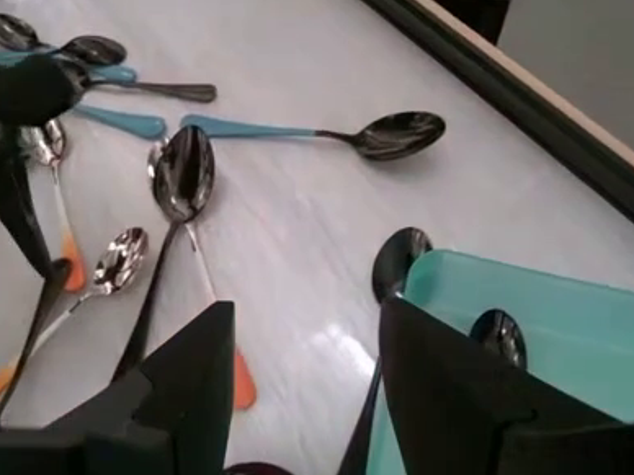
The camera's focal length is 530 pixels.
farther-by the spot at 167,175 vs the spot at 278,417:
5.2 cm
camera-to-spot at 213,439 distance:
8.1 cm
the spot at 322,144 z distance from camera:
41.2 cm
